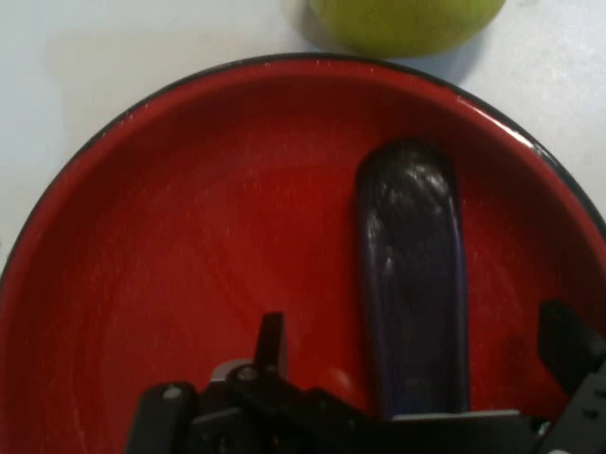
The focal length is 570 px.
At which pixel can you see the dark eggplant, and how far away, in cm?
(412, 274), 20.1cm
